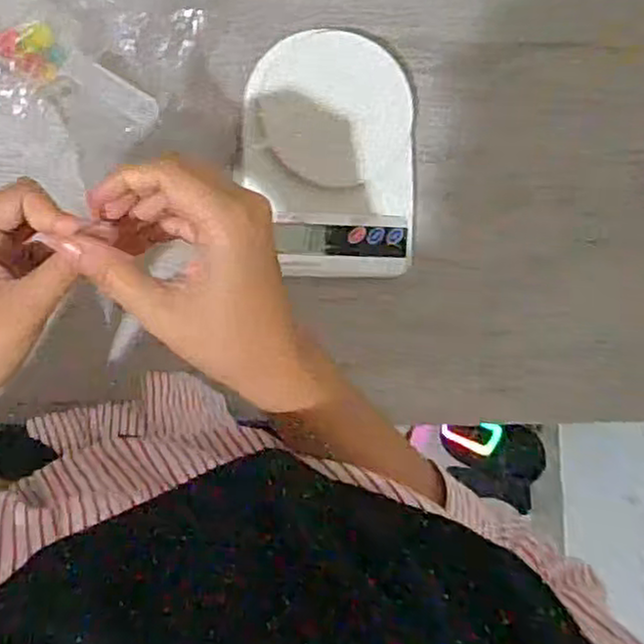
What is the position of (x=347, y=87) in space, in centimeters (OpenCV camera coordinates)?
(1.4, -17.5, 50.5)

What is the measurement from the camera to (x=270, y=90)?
493 millimetres

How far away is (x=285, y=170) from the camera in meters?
0.51

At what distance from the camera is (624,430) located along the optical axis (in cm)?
117.3

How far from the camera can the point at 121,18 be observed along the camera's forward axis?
1.491 ft

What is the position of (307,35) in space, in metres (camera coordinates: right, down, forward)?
(-0.014, -0.211, 0.490)

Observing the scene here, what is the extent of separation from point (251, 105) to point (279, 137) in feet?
0.10

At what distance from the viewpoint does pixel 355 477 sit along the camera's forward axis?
0.32 meters

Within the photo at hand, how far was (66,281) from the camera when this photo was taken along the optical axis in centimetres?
30.6

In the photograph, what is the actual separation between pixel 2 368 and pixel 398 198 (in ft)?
1.07

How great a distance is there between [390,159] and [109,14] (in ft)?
0.76

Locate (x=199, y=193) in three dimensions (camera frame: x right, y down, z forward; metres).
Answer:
(-0.053, -0.055, 0.281)

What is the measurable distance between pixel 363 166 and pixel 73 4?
0.788 feet

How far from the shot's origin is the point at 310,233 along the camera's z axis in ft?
1.71

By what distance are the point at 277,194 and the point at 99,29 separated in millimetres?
175

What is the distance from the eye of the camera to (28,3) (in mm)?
435

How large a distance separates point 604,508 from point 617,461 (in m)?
0.08

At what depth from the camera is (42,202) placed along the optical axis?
29.9 centimetres
